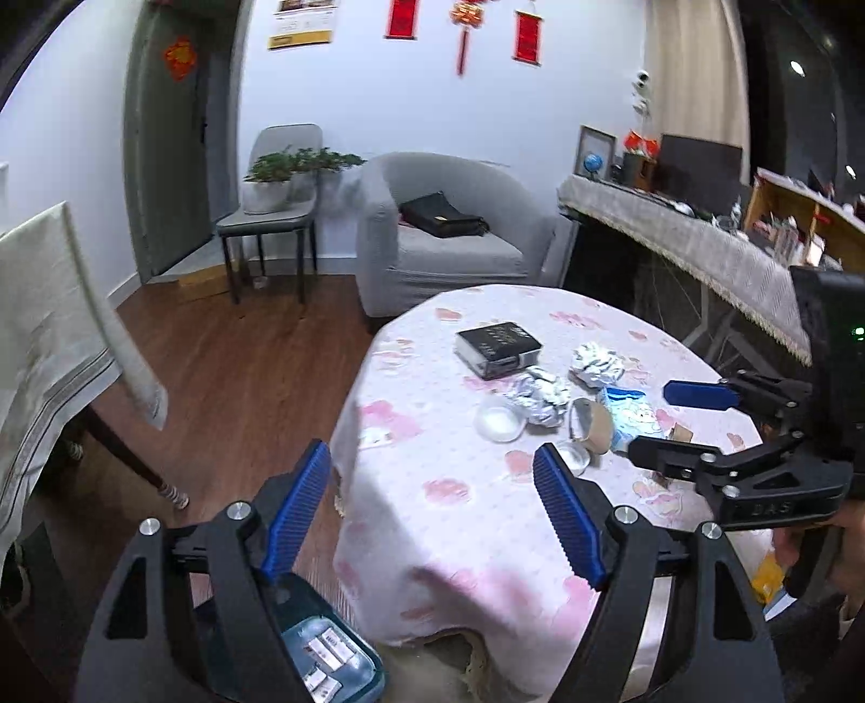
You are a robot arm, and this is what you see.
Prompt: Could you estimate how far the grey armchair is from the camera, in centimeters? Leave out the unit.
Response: 119.1

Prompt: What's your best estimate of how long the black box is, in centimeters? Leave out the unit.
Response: 8.0

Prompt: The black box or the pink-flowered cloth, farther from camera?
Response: black box

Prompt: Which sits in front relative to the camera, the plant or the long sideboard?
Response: long sideboard

